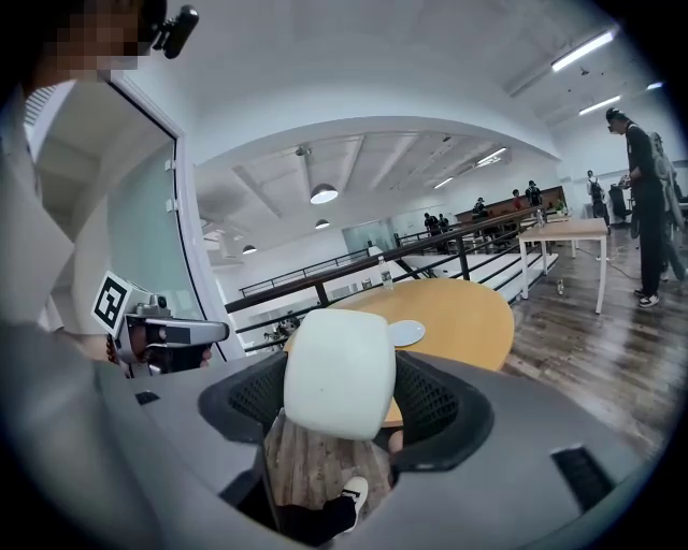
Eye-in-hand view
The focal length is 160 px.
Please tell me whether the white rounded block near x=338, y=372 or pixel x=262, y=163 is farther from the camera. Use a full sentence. Between the white rounded block near x=338, y=372 and pixel x=262, y=163, the greater distance from the camera belongs to pixel x=262, y=163.
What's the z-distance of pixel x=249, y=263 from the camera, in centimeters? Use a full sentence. The distance between the lens and pixel x=249, y=263 is 588.2 centimeters.
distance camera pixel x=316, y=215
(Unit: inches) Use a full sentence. The camera sees pixel x=316, y=215 at a depth of 236.7 inches.
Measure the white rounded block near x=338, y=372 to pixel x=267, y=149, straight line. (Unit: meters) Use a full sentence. The white rounded block near x=338, y=372 and pixel x=267, y=149 are 1.663 meters apart.
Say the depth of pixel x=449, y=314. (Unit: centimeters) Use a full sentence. In camera coordinates, pixel x=449, y=314 has a depth of 54.8 centimeters.
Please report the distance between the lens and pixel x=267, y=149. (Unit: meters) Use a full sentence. The z-distance from the camera to pixel x=267, y=149 is 1.133 meters.
